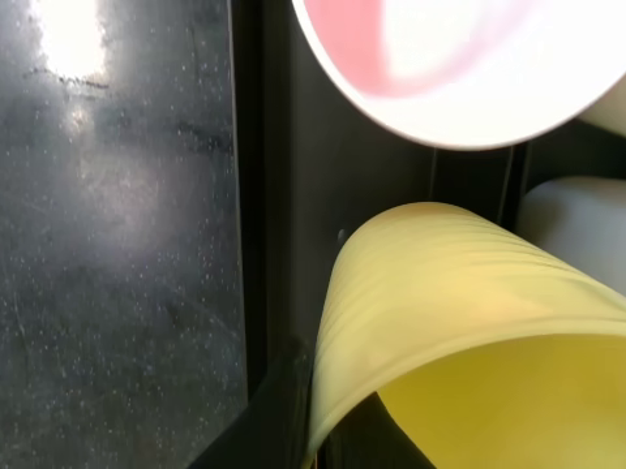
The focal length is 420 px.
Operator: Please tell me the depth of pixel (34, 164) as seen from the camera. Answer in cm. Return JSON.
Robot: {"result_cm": 16.0}
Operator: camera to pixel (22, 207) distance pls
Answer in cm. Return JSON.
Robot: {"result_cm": 16.5}
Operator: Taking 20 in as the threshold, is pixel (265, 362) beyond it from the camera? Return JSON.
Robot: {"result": false}
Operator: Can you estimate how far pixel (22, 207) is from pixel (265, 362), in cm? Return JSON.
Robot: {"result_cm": 12.5}
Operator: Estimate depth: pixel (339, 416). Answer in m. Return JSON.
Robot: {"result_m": 0.071}
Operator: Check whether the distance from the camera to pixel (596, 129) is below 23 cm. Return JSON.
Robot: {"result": true}
